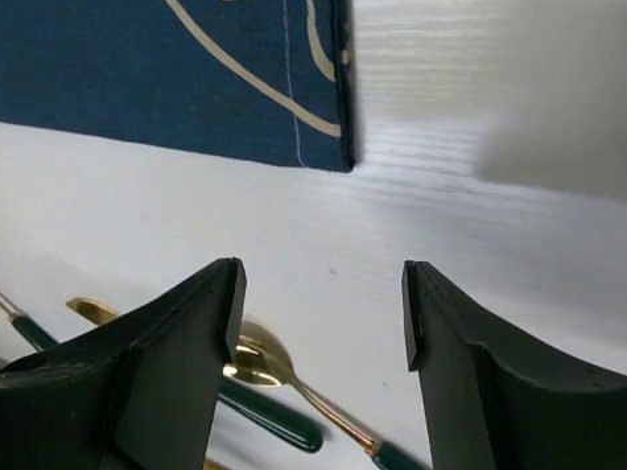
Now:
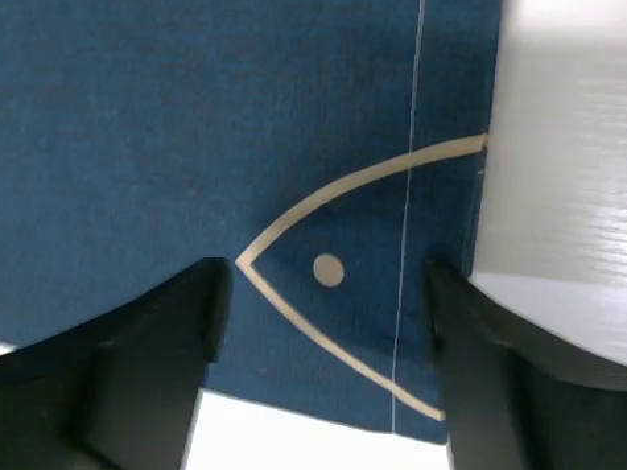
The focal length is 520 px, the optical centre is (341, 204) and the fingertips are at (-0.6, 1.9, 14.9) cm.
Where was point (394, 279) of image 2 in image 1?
out of view
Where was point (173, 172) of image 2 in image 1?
out of view
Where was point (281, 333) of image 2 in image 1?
[200, 63]
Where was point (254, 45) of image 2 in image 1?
out of view
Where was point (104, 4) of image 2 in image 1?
out of view
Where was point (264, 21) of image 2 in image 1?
out of view
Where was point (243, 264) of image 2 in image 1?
out of view
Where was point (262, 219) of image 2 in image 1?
out of view
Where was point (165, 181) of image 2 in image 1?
out of view
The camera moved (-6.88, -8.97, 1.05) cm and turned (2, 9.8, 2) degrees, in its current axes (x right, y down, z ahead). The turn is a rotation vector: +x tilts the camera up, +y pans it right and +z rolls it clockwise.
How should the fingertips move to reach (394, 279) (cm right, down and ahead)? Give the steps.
In image 1: out of view, so can't triangulate
Depth ≈ 15.6 cm
Right of the camera = (x − centre x) × depth / focal length = (394 − 341) × 15.6 / 520 = 1.6 cm
Down from the camera = (y − centre y) × depth / focal length = (279 − 204) × 15.6 / 520 = 2.2 cm
From the fingertips = (right, down, depth) − fingertips = (1.6, 2.2, 15.6) − (-0.6, 1.9, 14.9) = (2.2, 0.3, 0.7) cm
Between the fingers? maybe
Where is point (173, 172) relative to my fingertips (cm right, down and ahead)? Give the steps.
In image 1: out of view, so can't triangulate
Depth ≈ 16.0 cm
Right of the camera = (x − centre x) × depth / focal length = (173 − 341) × 16.0 / 520 = -5.2 cm
Down from the camera = (y − centre y) × depth / focal length = (172 − 204) × 16.0 / 520 = -1.0 cm
From the fingertips = (right, down, depth) − fingertips = (-5.2, -1.0, 16.0) − (-0.6, 1.9, 14.9) = (-4.6, -2.9, 1.1) cm
Between the fingers? no
